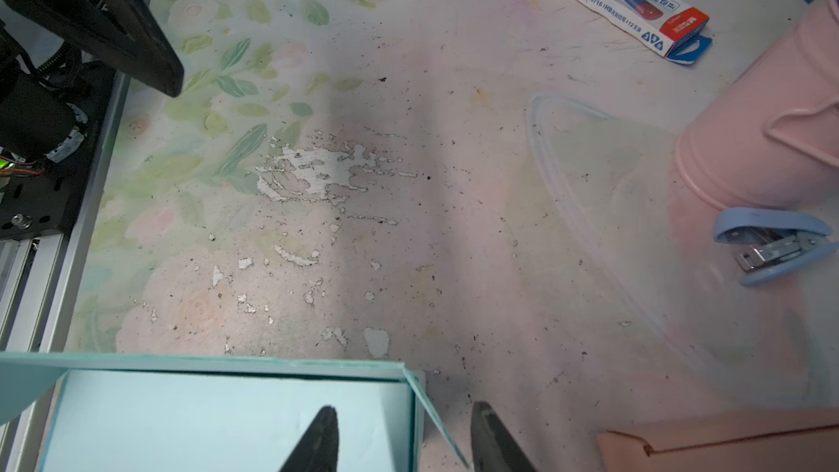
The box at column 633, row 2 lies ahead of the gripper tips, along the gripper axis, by 31 centimetres.
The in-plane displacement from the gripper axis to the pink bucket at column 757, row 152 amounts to 23 centimetres right and 4 centimetres up.
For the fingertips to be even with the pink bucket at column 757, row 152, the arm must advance 14 centimetres.
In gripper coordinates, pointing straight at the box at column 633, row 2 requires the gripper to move up.
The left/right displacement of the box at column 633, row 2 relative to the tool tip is 23 centimetres right.
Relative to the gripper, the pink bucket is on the right.
